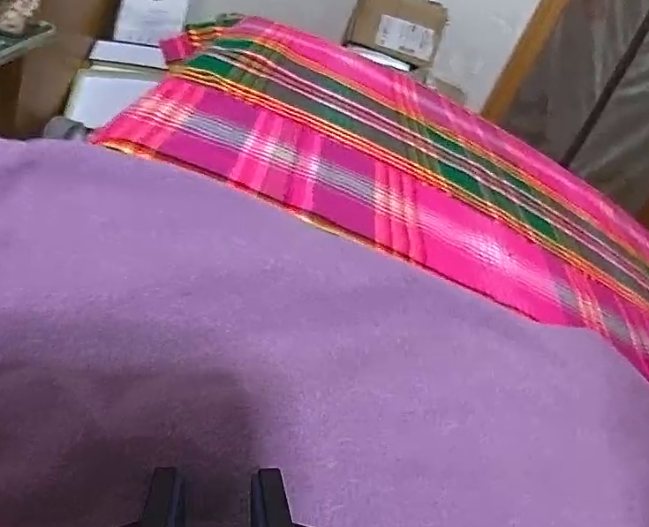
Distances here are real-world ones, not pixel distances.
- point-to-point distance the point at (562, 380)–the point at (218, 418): 0.154 m
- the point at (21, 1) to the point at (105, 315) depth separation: 0.448 m
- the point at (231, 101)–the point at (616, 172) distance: 1.821 m
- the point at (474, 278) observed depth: 0.289 m
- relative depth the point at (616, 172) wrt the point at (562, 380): 1.531 m
